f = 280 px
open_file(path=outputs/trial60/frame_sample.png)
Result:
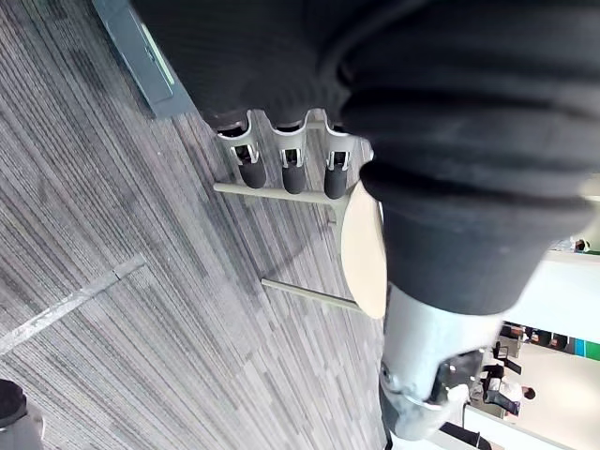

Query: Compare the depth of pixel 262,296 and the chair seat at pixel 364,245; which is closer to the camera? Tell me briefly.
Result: The chair seat at pixel 364,245 is closer.
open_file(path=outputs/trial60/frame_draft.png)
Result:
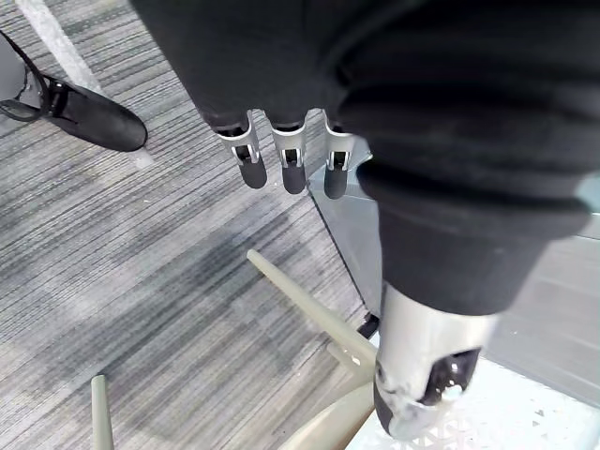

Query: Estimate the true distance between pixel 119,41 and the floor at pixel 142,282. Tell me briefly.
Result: Roughly 39.2 centimeters in a straight line.
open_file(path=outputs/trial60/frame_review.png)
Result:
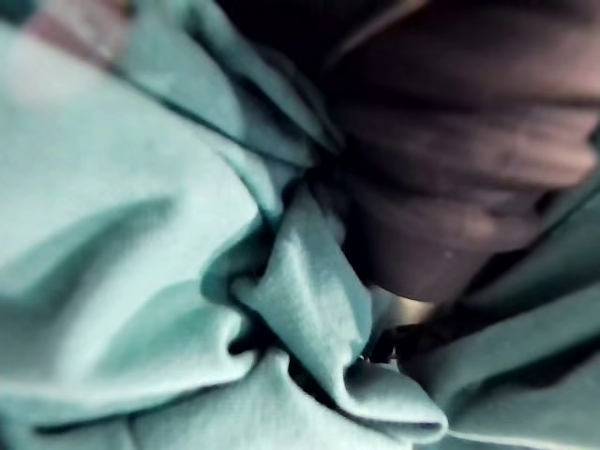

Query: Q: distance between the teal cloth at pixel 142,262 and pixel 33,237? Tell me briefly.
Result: The distance is about 1.4 centimeters.
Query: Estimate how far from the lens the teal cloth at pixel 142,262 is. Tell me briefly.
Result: Roughly 4.6 centimeters from the viewpoint.
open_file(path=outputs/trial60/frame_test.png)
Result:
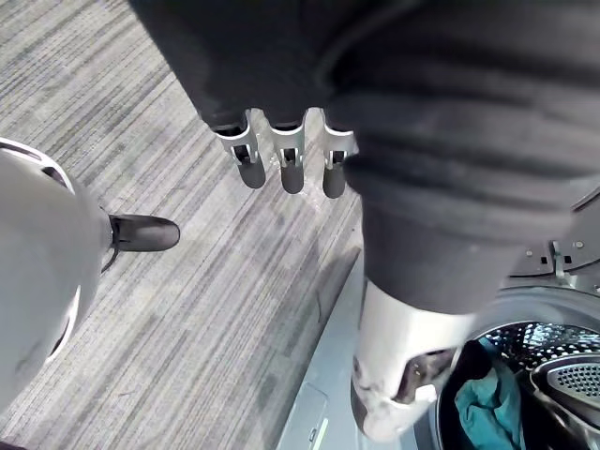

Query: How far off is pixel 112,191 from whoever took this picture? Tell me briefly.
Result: Close to 53.4 centimeters.
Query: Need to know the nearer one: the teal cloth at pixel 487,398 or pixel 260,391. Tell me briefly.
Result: The teal cloth at pixel 487,398, by the look of it.
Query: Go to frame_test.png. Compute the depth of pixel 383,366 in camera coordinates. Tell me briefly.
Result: Looks like 7.5 centimeters.
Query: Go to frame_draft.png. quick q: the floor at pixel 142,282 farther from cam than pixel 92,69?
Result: yep
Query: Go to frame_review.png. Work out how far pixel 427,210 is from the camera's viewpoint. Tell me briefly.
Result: It's about 6.5 centimeters away.
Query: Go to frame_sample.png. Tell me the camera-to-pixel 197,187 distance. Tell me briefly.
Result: Somewhere near 73.4 centimeters.
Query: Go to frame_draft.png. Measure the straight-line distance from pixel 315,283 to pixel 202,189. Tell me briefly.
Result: I get 36.3 centimeters.
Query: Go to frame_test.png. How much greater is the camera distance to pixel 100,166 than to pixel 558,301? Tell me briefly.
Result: Looks like 14.5 centimeters.
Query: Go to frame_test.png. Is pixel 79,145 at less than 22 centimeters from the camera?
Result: nope
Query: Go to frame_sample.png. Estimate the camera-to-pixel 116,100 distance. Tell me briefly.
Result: Around 57.3 centimeters.
